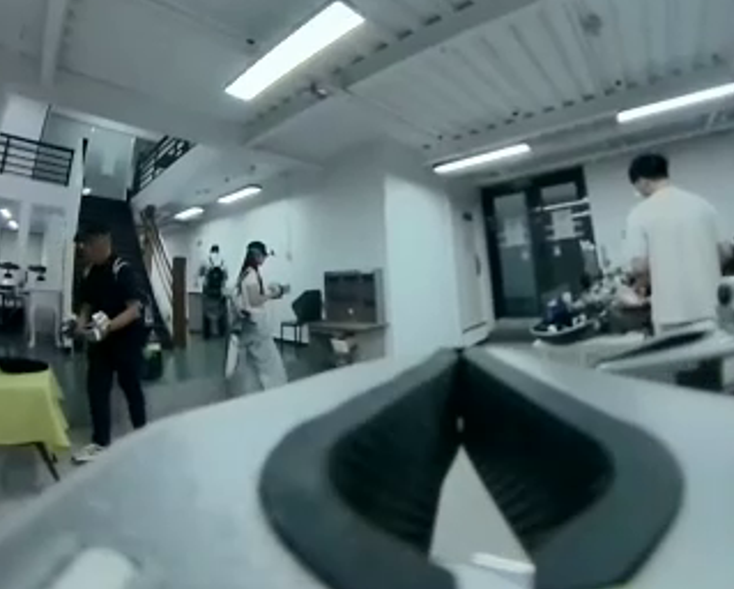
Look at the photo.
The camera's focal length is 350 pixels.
Operator: What's the range from the camera to the spot at (318, 233) in feet? Round it.
Robot: I'd estimate 15 ft.
Operator: Is the spot at (675, 70) nearer the camera than the spot at (682, 37), or is it the reverse?
Robot: It's the spot at (682, 37).
Operator: Please report the distance between the lens and the spot at (447, 37). In feet, please. Round it.
Robot: The spot at (447, 37) sits about 6 ft away.
Operator: Of the two, the spot at (261, 56) and the spot at (330, 169), which is closest to the camera?
Robot: The nearer one is the spot at (261, 56).
